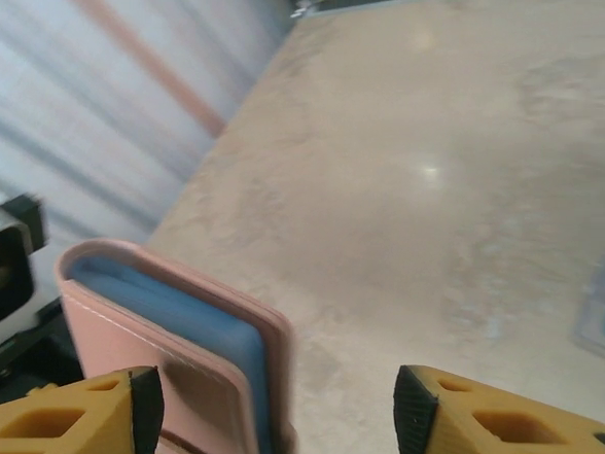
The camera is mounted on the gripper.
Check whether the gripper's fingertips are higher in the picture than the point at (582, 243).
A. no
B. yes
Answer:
A
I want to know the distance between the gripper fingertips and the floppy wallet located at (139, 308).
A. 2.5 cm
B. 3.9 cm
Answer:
B
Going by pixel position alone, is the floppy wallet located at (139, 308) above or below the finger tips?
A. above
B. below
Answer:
A
